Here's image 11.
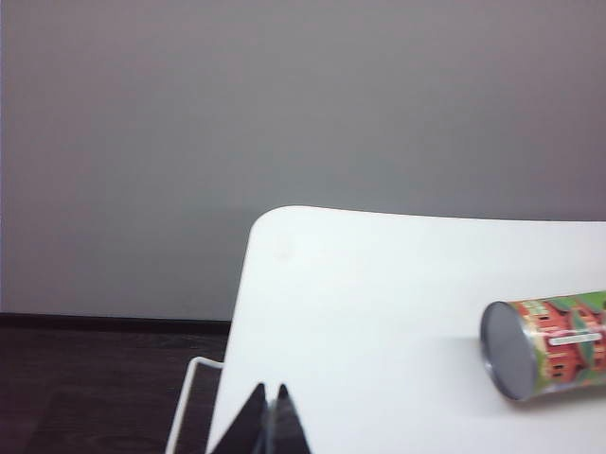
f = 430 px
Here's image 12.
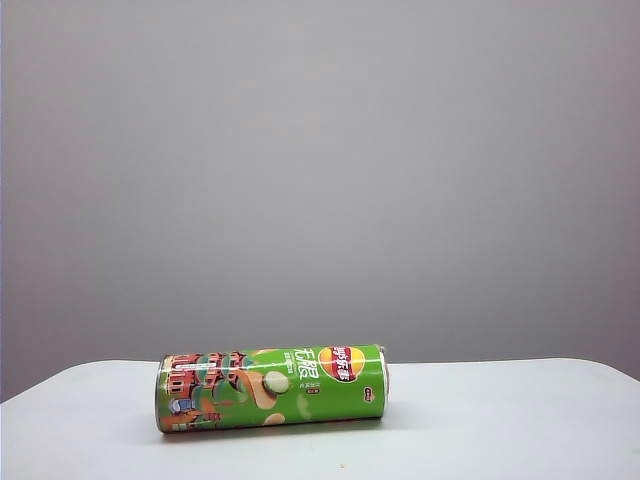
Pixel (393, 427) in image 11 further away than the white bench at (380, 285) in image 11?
no
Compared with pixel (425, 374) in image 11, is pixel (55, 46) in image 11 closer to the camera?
no
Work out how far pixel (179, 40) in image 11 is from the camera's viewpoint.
~701 mm
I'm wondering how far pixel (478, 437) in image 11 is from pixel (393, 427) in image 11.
~56 mm
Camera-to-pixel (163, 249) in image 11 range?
~1006 mm
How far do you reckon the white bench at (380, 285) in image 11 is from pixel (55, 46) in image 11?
~684 mm
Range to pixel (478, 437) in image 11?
~285 mm
